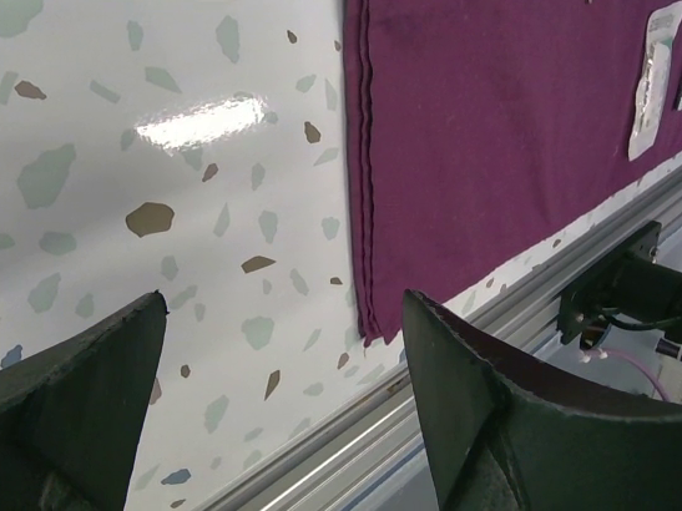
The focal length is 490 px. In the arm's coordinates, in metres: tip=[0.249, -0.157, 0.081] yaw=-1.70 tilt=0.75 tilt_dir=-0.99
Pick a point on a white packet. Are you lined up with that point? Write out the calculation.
White packet: at (665, 21)
Where the gripper would land if lowered vertically: (190, 222)
Offset right in the image ≈ 0.430 m
Offset up in the image ≈ 0.081 m
Image right, in the arm's axes = (cos(yaw), sin(yaw)) = (cos(-1.70), sin(-1.70)) = (-0.129, -0.992)
Image up, in the arm's axes = (-sin(yaw), cos(yaw)) = (0.992, -0.129)
Move = offset right × image right + offset up × image up = 0.430 × (-0.129, -0.992) + 0.081 × (0.992, -0.129) = (0.025, -0.437) m
Target = tip + move = (0.249, -0.157) + (0.025, -0.437) = (0.274, -0.594) m
Distance to move = √(0.025² + (-0.437)²) = 0.438 m
Lined up (within 0.02 m)? 0.438 ≥ 0.02, so no
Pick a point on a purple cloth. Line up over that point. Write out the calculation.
Purple cloth: at (493, 81)
Where the gripper would land if lowered vertically: (190, 222)
Offset right in the image ≈ 0.193 m
Offset up in the image ≈ 0.045 m
Image right, in the arm's axes = (cos(yaw), sin(yaw)) = (cos(-1.70), sin(-1.70)) = (-0.129, -0.992)
Image up, in the arm's axes = (-sin(yaw), cos(yaw)) = (0.992, -0.129)
Move = offset right × image right + offset up × image up = 0.193 × (-0.129, -0.992) + 0.045 × (0.992, -0.129) = (0.020, -0.197) m
Target = tip + move = (0.249, -0.157) + (0.020, -0.197) = (0.269, -0.354) m
Distance to move = √(0.020² + (-0.197)²) = 0.198 m
Lined up before the move (within 0.02 m)? 0.198 ≥ 0.02, so no
